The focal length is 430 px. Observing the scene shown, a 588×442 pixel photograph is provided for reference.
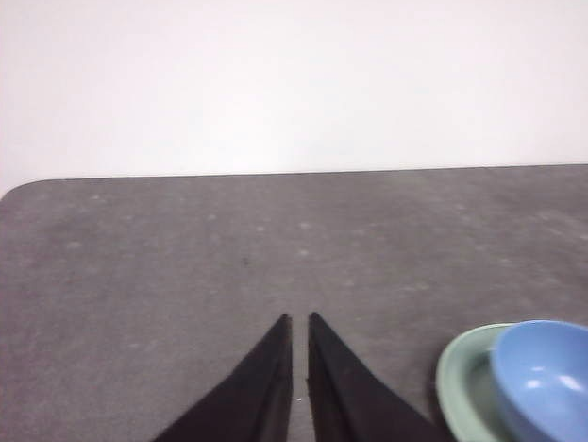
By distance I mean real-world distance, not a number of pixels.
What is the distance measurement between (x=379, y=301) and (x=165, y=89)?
468 mm

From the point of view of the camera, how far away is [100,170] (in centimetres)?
72.2

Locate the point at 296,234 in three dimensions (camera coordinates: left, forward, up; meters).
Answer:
(-0.004, 0.595, -0.019)

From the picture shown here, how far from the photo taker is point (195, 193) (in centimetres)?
69.8

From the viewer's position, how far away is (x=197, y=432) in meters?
0.070

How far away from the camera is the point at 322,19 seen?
67.5cm

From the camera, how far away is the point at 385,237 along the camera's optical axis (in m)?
0.598

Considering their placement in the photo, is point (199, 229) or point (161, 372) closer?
point (161, 372)

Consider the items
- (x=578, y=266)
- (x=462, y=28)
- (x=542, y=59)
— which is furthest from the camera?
(x=542, y=59)

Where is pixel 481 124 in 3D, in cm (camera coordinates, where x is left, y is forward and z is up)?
(-36.0, 82.0, 18.5)

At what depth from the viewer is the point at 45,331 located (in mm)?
412

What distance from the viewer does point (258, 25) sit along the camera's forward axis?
0.662 metres

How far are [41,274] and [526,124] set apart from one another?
85.5cm

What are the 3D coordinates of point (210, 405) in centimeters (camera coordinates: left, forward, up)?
(1.5, 7.7, -3.3)

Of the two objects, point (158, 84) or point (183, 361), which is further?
point (158, 84)

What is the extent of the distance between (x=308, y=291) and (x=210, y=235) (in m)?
0.173

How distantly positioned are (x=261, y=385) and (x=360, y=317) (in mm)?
377

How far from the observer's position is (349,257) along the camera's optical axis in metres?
0.549

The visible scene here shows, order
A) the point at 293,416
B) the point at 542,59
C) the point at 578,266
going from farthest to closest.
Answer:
the point at 542,59 → the point at 578,266 → the point at 293,416

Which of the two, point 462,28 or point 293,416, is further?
point 462,28

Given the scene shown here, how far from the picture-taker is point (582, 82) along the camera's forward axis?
819 millimetres

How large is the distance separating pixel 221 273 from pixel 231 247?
57 mm

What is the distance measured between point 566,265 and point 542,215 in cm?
14.9
